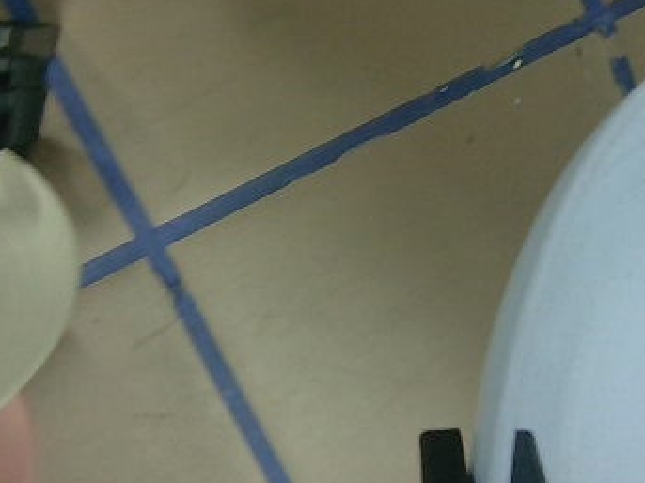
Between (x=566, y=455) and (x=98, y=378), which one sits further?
(x=98, y=378)

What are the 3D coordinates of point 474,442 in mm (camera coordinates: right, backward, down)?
(26, -148, 34)

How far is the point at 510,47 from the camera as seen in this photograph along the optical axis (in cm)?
40.0

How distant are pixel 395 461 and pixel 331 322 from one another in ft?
0.27

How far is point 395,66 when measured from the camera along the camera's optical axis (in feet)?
1.30

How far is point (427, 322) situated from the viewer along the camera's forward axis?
1.422 ft

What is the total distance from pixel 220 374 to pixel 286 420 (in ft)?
0.13

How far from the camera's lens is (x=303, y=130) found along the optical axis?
40.1 centimetres

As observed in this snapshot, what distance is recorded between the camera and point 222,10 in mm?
383

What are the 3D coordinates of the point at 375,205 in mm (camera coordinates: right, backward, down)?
(25, -414, -17)

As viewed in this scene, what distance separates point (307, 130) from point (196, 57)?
59 millimetres

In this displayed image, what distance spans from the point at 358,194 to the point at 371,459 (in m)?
0.14

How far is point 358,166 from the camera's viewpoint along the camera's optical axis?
1.339 ft

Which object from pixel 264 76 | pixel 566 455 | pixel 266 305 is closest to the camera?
pixel 566 455

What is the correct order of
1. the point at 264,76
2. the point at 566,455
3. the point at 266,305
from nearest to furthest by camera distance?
1. the point at 566,455
2. the point at 264,76
3. the point at 266,305

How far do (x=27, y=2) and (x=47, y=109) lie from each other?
4.6 cm

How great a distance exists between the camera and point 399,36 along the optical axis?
1.292 ft

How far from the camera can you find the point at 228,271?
415 millimetres

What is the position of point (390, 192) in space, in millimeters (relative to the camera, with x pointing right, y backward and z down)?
(32, -413, -23)

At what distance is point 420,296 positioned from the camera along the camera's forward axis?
42.9cm

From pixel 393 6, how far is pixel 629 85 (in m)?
0.12

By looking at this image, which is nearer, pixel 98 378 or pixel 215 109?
pixel 215 109

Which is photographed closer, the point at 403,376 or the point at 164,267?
the point at 164,267
